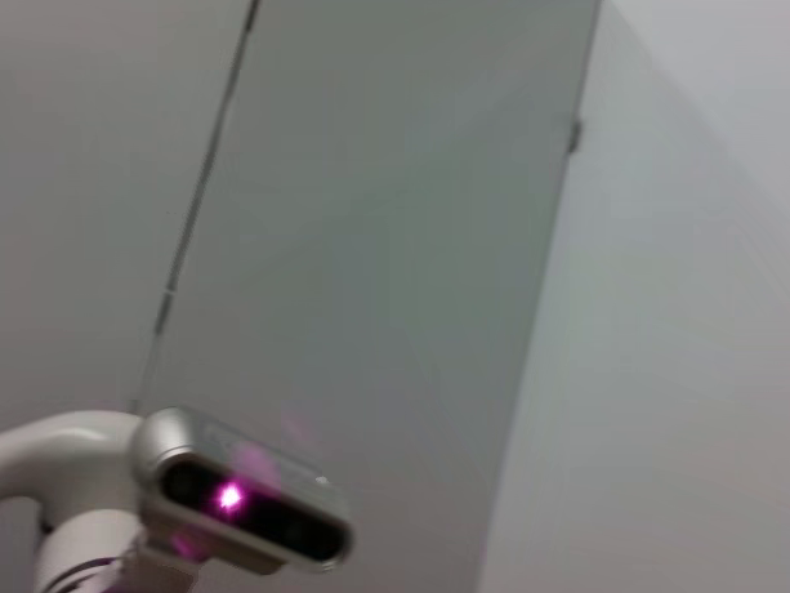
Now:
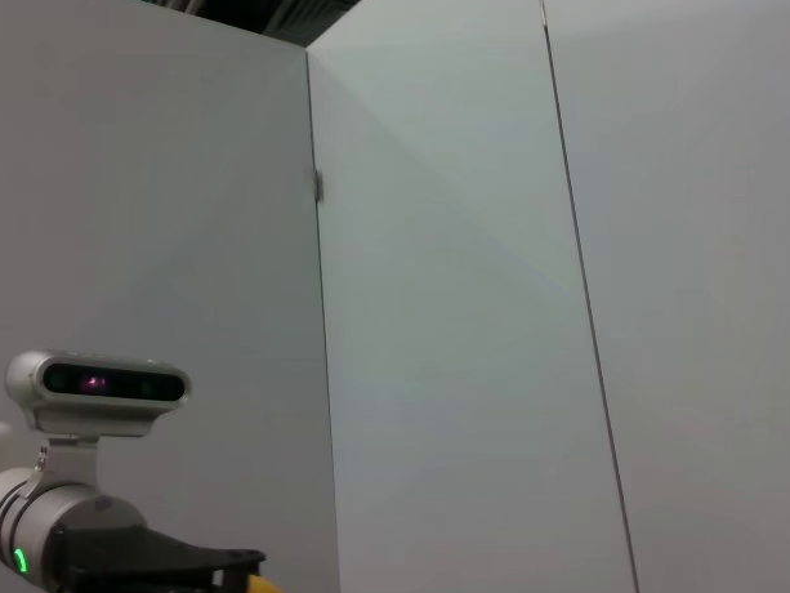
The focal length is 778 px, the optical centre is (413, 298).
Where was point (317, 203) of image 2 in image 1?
[569, 154]
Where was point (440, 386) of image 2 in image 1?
[662, 379]
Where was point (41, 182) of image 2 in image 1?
[313, 68]
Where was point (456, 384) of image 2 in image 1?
[683, 383]
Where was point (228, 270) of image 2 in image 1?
[463, 200]
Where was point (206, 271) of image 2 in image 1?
[442, 196]
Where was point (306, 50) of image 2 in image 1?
out of view
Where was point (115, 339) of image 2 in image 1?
[341, 240]
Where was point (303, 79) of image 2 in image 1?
[590, 19]
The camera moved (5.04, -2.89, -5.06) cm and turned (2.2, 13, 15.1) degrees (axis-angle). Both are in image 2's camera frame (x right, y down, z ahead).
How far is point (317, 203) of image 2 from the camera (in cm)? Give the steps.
Same point in image 1: (569, 154)
Lens distortion: small
Without the rotation = (569, 154) rotated by (-2.2, -13, -15.1) degrees = (354, 174)
Shift in x = 354 - 317 = 37 px
Pixels from centre = 354 - 413 = -59 px
Depth = (focal length × move right - pixels from centre × move ahead) / shift = (778 × 5.04 - (-59) × (-5.06)) / 37 = (3921.12 - 298.54) / 37 = 3622.58 / 37 = 97.9 cm
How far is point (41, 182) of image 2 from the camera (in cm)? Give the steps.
Same point in image 1: (313, 68)
Lens distortion: small
Without the rotation = (313, 68) rotated by (-2.2, -13, -15.1) degrees = (71, 146)
Shift in y = 146 - 182 = -36 px
Pixels from centre = 146 - 298 = -152 px
Depth = (focal length × move down - pixels from centre × move ahead) / shift = (778 × (-2.89) - (-152) × (-5.06)) / (-36) = (-2248.42 - 769.12) / (-36) = -3017.54 / (-36) = 83.8 cm
